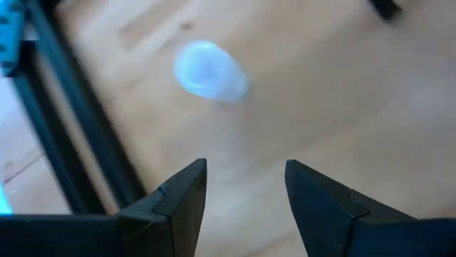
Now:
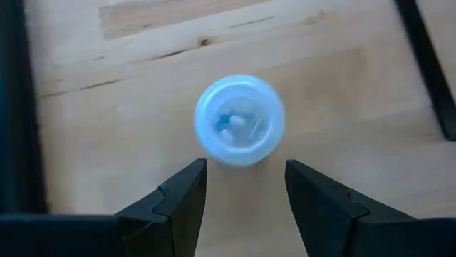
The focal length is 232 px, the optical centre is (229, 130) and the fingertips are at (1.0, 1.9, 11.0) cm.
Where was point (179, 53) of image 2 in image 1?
[173, 42]
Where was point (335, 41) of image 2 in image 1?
out of view
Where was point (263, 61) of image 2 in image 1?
[226, 27]
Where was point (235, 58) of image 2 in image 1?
[210, 30]
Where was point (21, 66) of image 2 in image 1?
[86, 87]
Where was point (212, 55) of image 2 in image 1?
[195, 35]
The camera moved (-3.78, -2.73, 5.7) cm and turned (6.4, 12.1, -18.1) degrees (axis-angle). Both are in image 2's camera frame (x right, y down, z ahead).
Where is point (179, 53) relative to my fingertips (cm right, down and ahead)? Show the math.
In image 1: (173, 42)
Lens distortion: small
With the camera's turn undone = (173, 42) rotated by (-6.4, -12.1, 18.1) degrees = (150, 45)
Disparity in x = 150 - 179 = -29 px
Pixels from centre = 150 - 229 = -79 px
Depth = (focal length * move right - pixels from centre * move ahead) / disparity = (232 * (-3.78) - (-79) * 5.7) / (-29) = (-876.96 - (-450.3)) / (-29) = -426.66 / (-29) = 14.7 cm
Right of the camera = (x - centre x) * depth / focal length = (179 - 229) * 14.7 / 232 = -3.2 cm
Down from the camera = (y - centre y) * depth / focal length = (53 - 130) * 14.7 / 232 = -4.9 cm
From the fingertips = (right, down, depth) - fingertips = (-3.2, -4.9, 14.7) - (1.0, 1.9, 11.0) = (-4.2, -6.8, 3.7) cm
Between the fingers? no
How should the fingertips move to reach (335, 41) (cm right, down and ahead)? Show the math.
In image 1: out of view, so can't triangulate
Depth ≈ 14.6 cm
Right of the camera = (x - centre x) * depth / focal length = (335 - 229) * 14.6 / 232 = 6.7 cm
Down from the camera = (y - centre y) * depth / focal length = (41 - 130) * 14.6 / 232 = -5.6 cm
From the fingertips = (right, down, depth) - fingertips = (6.7, -5.6, 14.6) - (1.0, 1.9, 11.0) = (5.7, -7.5, 3.6) cm
Between the fingers? no
